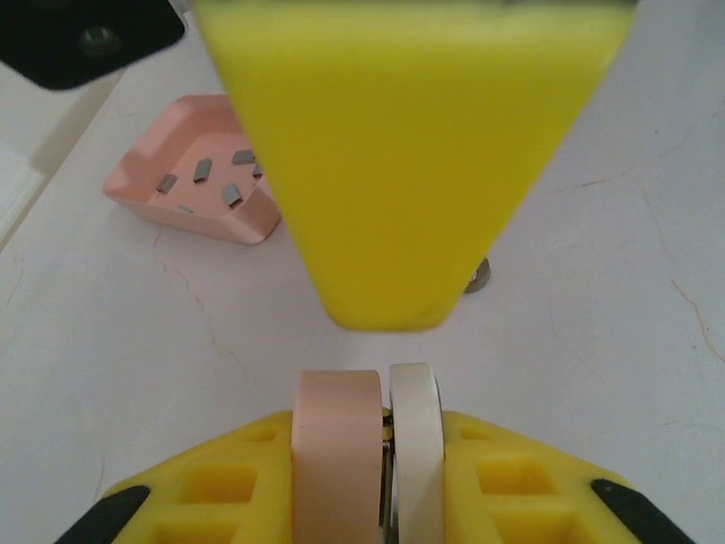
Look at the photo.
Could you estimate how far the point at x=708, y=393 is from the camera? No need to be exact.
It's 20 centimetres away.
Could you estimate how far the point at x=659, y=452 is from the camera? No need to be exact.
It's 19 centimetres away.
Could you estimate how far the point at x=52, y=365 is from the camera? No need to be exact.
It's 36 centimetres away.
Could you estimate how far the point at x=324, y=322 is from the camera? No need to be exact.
It's 29 centimetres away.
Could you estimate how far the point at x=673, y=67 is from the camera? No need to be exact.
It's 30 centimetres away.
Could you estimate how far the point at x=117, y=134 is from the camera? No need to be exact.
It's 54 centimetres away.
